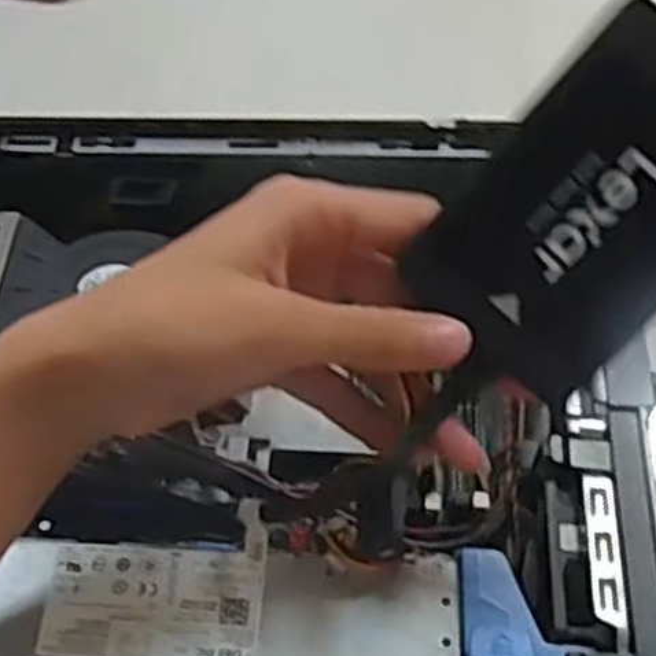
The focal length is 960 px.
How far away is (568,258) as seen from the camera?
0.956 ft

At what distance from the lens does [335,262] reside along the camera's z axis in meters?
0.312

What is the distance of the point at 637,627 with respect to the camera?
1.029 ft

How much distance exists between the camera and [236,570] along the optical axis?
1.112ft

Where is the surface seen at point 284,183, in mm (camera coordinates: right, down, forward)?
(-14, -43, 302)

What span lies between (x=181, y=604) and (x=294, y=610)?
1.59 inches

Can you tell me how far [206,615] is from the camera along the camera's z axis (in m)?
0.329

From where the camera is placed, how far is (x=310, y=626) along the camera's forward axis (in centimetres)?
32.6

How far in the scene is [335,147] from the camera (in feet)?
1.534

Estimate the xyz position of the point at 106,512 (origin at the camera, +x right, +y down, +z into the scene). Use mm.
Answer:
(-102, 86, 428)

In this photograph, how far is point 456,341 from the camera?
0.298 metres

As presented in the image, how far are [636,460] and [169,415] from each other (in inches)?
6.65

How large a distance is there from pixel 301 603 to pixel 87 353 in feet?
0.400

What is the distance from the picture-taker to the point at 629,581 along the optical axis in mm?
323

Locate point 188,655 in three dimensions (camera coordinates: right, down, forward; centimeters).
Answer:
(-4.8, 11.3, 31.8)
